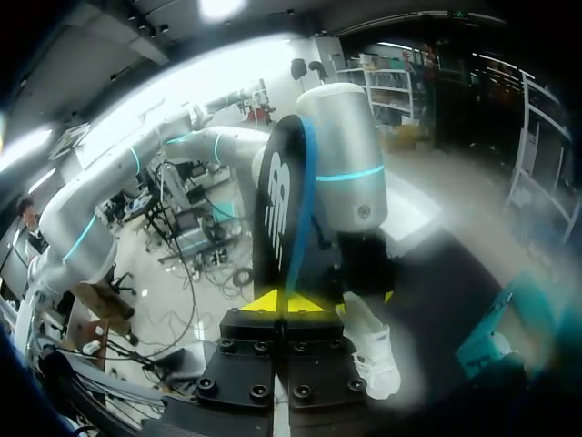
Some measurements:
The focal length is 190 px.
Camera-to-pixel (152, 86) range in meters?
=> 2.54 metres.
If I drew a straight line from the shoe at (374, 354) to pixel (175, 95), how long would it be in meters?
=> 4.61 metres.
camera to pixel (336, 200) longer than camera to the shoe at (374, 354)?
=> No.
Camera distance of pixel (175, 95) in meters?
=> 2.89 metres.
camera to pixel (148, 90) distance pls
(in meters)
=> 2.55 metres.
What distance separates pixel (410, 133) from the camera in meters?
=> 2.48 metres.
